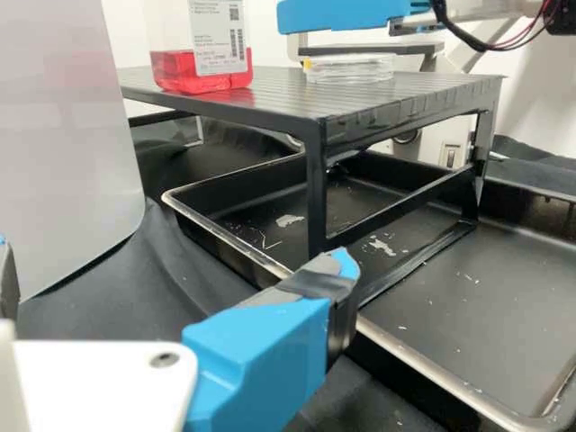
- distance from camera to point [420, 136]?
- roughly 54.5 cm
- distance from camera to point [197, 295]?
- roughly 29.1 cm
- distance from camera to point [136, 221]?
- roughly 41.9 cm
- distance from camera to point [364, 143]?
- roughly 24.8 cm
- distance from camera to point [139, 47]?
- roughly 78.9 cm
